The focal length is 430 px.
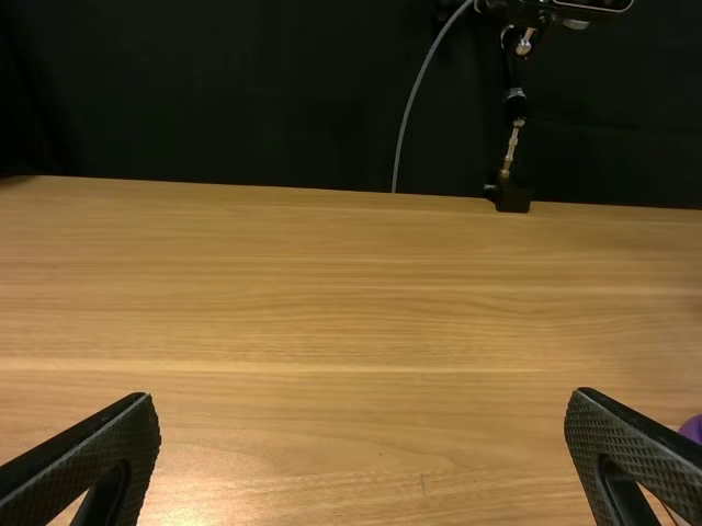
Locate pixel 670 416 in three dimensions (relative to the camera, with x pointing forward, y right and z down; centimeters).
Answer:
(29.4, 21.9, 10.8)

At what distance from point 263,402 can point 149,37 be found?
535 mm

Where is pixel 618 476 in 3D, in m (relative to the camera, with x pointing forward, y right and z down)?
(0.067, 0.041, 0.034)

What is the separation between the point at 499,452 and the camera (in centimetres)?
25.9

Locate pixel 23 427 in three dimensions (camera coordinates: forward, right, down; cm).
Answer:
(24.6, -19.2, 9.7)

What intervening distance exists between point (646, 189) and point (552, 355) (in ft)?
1.954

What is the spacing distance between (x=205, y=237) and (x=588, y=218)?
510 millimetres

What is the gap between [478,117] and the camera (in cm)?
66.0

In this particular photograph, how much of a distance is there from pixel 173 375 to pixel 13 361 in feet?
0.360

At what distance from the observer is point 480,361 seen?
328 millimetres

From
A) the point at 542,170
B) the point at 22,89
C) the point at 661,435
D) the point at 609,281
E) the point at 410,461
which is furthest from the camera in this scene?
the point at 542,170

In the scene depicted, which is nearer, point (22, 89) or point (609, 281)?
point (609, 281)

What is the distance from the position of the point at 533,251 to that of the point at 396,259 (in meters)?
0.169

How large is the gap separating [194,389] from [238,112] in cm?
46.2

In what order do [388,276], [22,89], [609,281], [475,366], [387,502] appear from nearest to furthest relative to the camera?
[387,502]
[475,366]
[388,276]
[609,281]
[22,89]

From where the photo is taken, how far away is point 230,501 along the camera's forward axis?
219 mm

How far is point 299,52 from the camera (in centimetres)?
59.1

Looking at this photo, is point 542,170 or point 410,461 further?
point 542,170

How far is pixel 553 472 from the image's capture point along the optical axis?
0.817ft

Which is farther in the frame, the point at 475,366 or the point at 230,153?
the point at 230,153

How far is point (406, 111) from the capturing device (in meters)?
0.636

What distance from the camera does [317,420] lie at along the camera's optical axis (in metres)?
0.268

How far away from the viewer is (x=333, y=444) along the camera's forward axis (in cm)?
25.4
